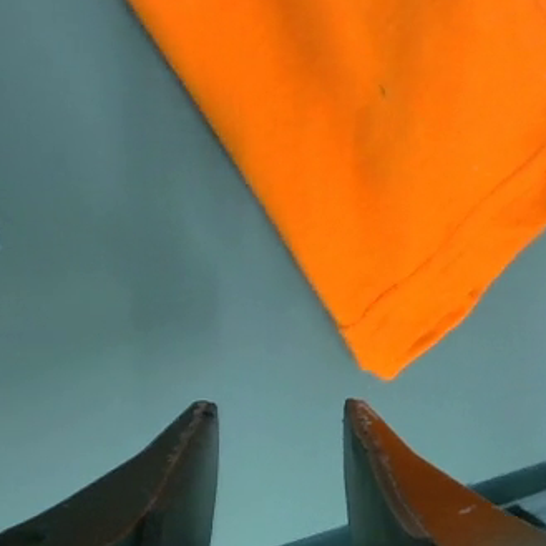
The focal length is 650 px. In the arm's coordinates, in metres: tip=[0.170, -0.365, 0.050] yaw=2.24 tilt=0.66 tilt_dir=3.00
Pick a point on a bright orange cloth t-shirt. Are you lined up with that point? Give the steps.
Bright orange cloth t-shirt: pixel (432, 117)
Where the gripper would land, going straight down: (208, 346)
Offset right in the image: about 0.067 m
Offset up in the image: about 0.058 m
Image right, in the arm's axes = (cos(yaw), sin(yaw)) = (cos(2.24), sin(2.24)) = (-0.620, 0.784)
Image up, in the arm's axes = (-sin(yaw), cos(yaw)) = (-0.784, -0.620)
Move = offset right * image right + offset up * image up = 0.067 * (-0.620, 0.784) + 0.058 * (-0.784, -0.620) = (-0.087, 0.017) m
Target = tip + move = (0.170, -0.365) + (-0.087, 0.017) = (0.083, -0.348) m
Length of the move = sqrt((-0.087)^2 + 0.017^2) = 0.089 m
Lined up (within 0.02 m)? 0.089 >= 0.02, so no
